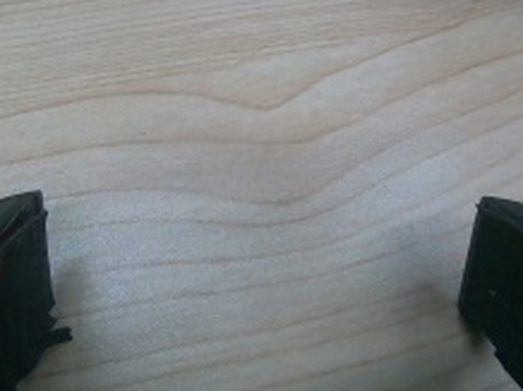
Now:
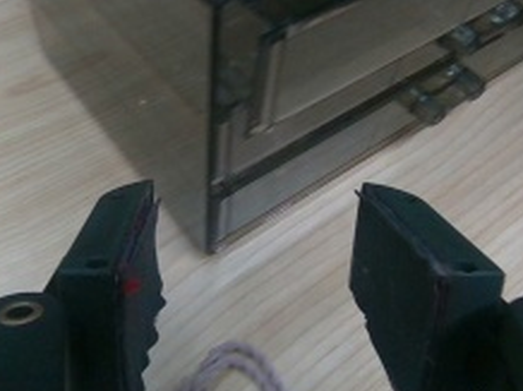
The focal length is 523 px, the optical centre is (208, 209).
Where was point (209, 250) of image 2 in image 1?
out of view
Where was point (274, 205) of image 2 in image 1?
out of view
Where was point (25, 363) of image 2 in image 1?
on the gripper
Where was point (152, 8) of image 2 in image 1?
out of view
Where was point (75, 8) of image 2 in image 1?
out of view
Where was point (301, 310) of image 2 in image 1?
out of view
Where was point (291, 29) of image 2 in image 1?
out of view
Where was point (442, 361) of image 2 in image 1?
on the gripper
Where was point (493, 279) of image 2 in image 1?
on the gripper
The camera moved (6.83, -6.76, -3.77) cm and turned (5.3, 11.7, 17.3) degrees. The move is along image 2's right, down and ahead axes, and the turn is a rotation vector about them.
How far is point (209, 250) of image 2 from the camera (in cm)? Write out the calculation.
Same point in image 1: out of view, so can't triangulate
Depth ~ 18.4 cm
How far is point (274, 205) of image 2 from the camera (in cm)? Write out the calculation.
Same point in image 1: out of view, so can't triangulate
Depth ~ 19.0 cm
